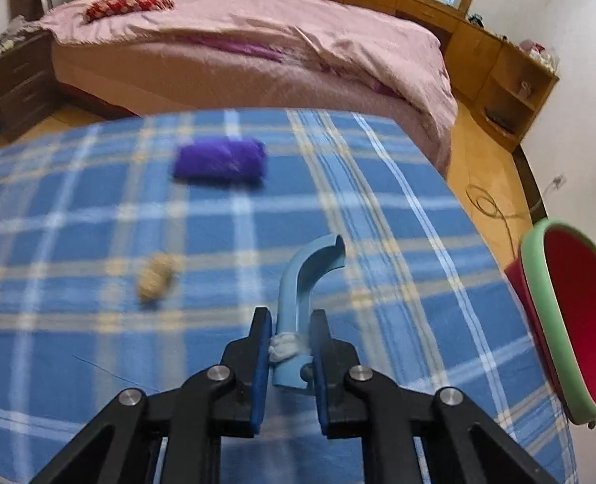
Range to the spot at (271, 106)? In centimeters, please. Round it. Approximately 75 centimeters
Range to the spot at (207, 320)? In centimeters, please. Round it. Approximately 15 centimeters
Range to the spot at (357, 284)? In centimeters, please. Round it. Approximately 19 centimeters
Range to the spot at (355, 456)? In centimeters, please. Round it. Approximately 12 centimeters
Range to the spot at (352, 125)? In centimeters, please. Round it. Approximately 31 centimeters
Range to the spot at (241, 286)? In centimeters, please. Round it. Approximately 17 centimeters
